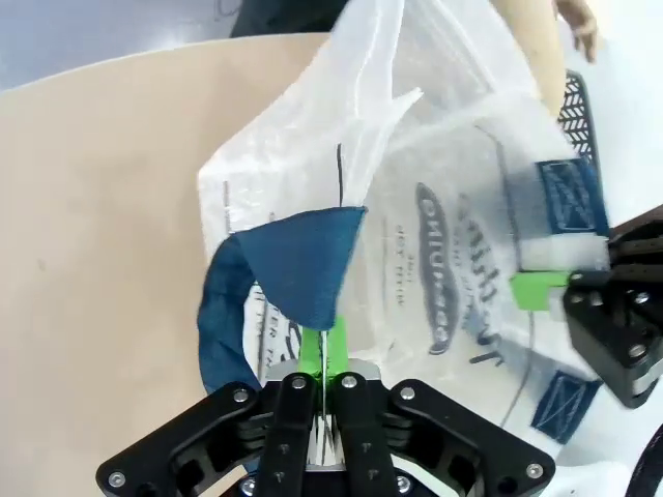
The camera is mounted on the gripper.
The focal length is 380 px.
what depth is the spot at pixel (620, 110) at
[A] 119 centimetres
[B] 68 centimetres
B
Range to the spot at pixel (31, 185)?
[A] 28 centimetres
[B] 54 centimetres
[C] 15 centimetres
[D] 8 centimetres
A
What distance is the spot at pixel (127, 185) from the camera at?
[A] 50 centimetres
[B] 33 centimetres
B
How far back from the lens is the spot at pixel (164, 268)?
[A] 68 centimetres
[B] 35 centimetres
B
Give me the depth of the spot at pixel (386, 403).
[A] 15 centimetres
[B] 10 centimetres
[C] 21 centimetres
B
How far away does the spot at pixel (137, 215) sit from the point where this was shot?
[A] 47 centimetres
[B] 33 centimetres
B
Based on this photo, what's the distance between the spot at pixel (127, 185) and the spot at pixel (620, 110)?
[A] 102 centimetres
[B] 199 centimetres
A
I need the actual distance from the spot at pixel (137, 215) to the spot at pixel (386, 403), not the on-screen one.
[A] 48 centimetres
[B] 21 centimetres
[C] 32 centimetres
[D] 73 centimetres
C
